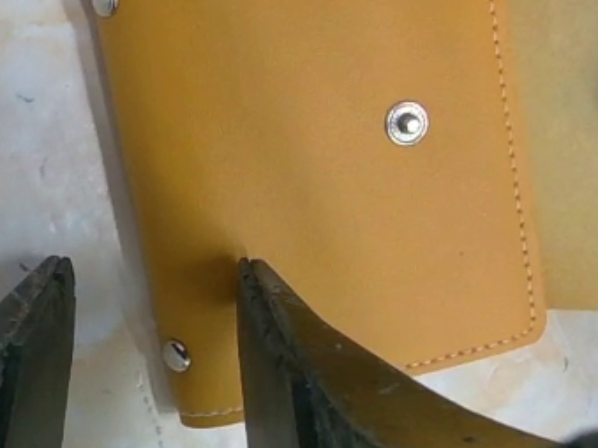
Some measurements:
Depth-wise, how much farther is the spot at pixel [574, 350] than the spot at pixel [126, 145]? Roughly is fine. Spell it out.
eight centimetres

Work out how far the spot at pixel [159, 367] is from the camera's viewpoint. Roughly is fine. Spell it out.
sixteen centimetres

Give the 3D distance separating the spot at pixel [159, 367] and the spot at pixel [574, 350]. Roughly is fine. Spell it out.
thirteen centimetres

